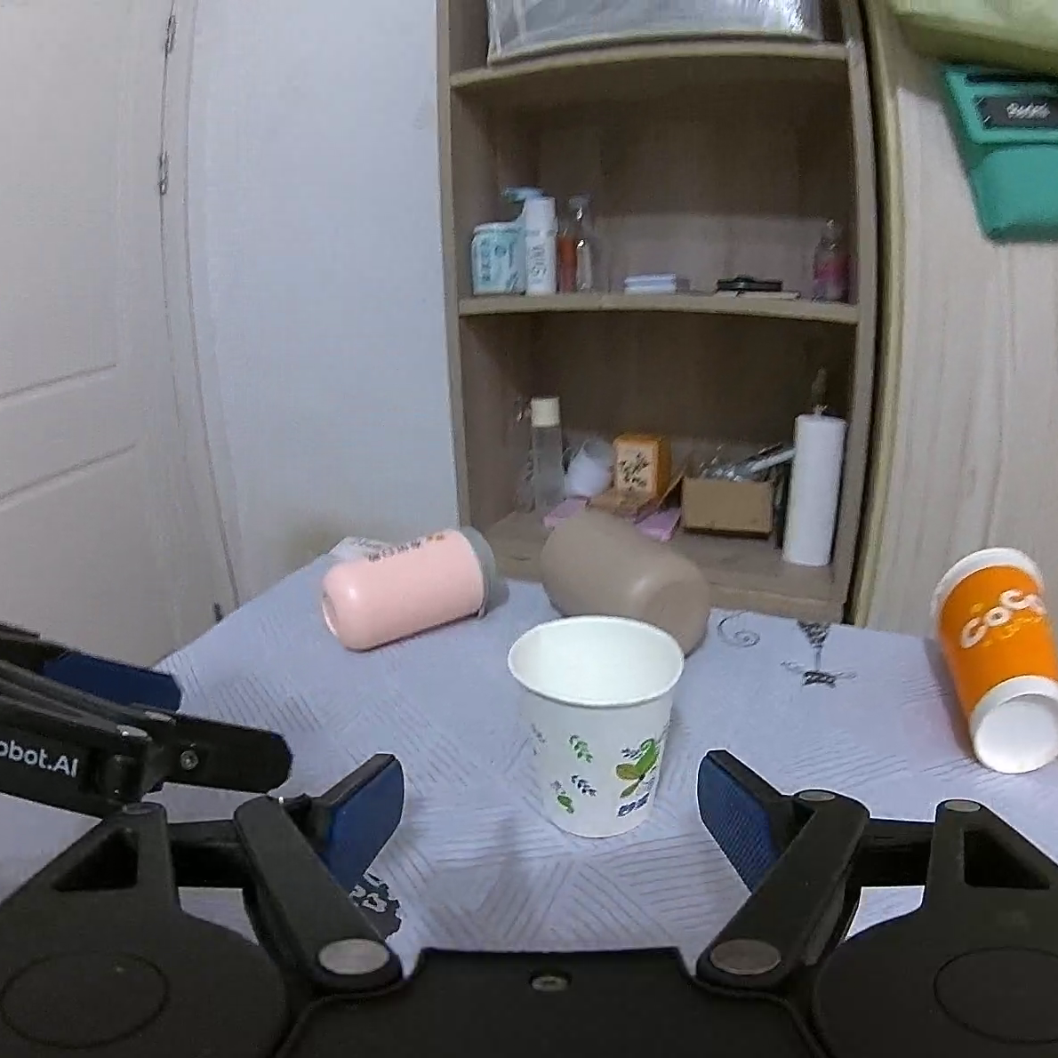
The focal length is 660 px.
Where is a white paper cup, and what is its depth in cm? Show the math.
Pixel: (597, 680)
Edges: (596, 616), (596, 836)
Span in the image = 836 - 616 = 220 px
True span ≈ 9.8 cm
Distance = focal length · true span / span in the image = 660 · 9.8 / 220 = 29.4 cm
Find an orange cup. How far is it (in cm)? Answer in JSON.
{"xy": [988, 607], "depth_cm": 33.6}
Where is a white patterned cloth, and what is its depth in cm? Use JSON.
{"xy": [839, 708], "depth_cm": 36.5}
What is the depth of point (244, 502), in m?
1.454
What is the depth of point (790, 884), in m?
0.070
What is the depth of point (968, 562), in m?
0.377
